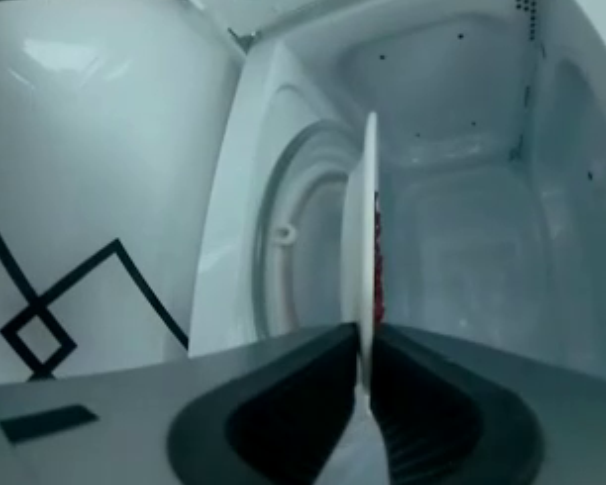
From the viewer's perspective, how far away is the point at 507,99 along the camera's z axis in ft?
0.618

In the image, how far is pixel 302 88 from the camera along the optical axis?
19.2 cm

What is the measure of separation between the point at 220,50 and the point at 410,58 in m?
0.139

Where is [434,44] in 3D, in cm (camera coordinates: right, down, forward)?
(8.3, -12.8, 15.5)

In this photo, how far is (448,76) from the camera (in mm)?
181

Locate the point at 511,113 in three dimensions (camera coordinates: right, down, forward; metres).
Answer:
(0.180, -0.107, 0.203)

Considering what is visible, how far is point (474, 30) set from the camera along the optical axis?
0.136m

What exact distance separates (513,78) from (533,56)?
26 millimetres

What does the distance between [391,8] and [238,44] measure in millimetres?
111

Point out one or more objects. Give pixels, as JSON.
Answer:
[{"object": "plate", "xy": [371, 232]}, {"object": "turntable", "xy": [294, 246]}]

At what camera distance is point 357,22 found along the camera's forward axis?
0.485 feet

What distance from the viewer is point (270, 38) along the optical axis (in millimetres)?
175

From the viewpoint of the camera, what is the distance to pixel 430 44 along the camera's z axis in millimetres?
155

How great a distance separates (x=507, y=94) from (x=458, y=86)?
4.4 centimetres

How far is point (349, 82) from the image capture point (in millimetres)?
203
